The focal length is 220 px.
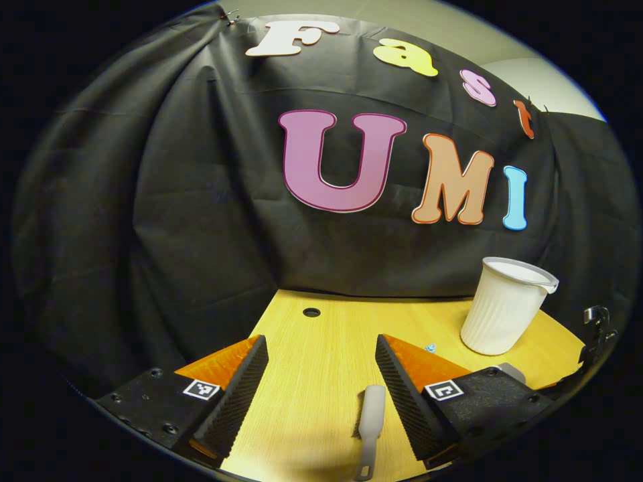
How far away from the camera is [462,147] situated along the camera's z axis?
19.73 inches

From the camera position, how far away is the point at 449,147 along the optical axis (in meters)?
0.500

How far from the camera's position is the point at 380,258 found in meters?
0.635

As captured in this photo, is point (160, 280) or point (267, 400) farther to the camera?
point (160, 280)

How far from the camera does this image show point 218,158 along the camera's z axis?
1.650ft

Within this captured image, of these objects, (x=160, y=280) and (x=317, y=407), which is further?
(x=160, y=280)

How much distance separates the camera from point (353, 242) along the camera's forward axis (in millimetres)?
617

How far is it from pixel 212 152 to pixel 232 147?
0.057 meters

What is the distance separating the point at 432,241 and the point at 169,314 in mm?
850

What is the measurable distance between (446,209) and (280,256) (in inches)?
21.03

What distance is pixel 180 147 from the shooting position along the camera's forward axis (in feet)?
1.391

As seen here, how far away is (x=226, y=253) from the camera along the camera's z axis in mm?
582

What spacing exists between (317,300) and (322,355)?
27.3 centimetres

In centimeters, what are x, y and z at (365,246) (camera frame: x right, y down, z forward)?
(12.9, 1.9, 62.1)

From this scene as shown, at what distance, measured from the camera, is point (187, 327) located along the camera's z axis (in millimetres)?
523

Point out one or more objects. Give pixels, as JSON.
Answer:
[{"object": "broom", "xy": [371, 418]}]

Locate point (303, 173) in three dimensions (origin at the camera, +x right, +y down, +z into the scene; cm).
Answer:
(-4.9, -20.6, 54.4)

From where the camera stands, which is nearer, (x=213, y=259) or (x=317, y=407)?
(x=317, y=407)
